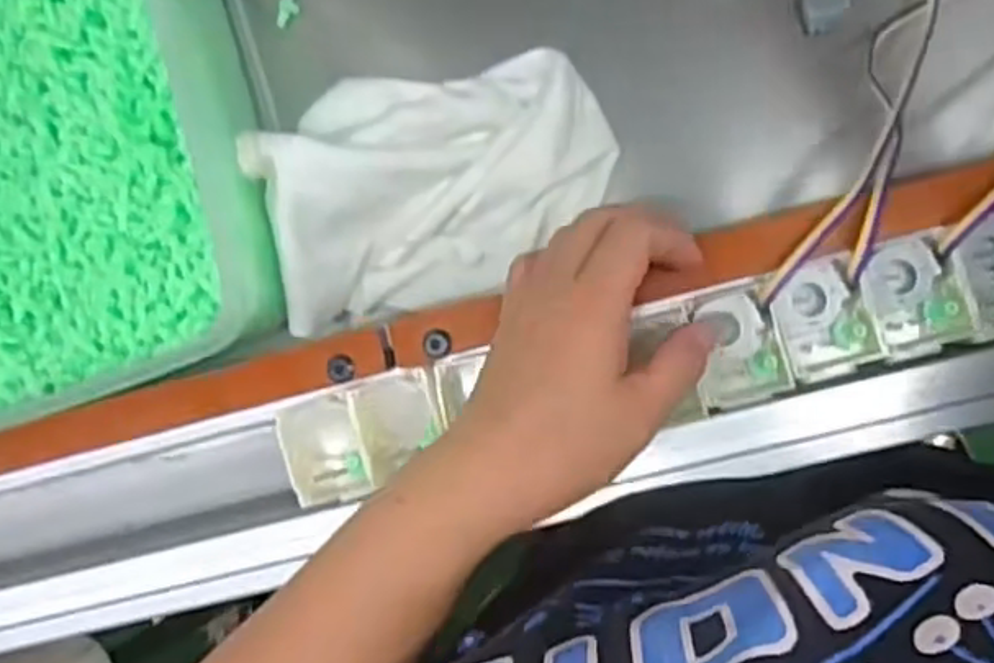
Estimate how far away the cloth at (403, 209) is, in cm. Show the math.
Edges: (271, 229), (617, 142)
True size ≈ 19.6 cm
Size in pixels = sqrt((617 - 271)^2 + (229 - 142)^2) = 357 px
Focal length ≈ 930 px
Depth = focal length * true size / size in pixels = 930 * 19.6 / 357 = 51.1 cm
